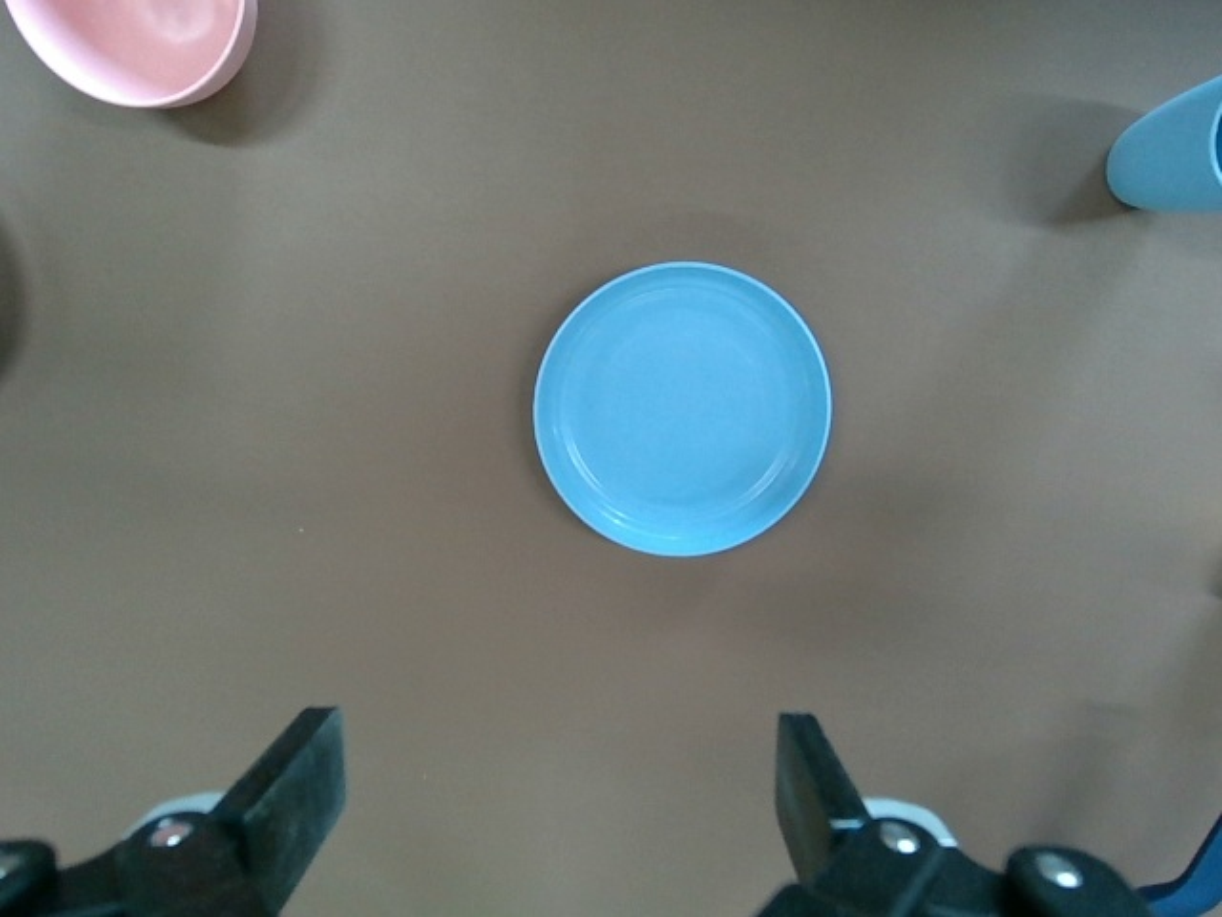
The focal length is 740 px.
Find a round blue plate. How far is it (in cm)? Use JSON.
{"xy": [684, 390], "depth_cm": 50.8}
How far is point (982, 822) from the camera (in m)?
0.59
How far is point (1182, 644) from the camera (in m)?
0.56
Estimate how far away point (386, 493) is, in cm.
53.0
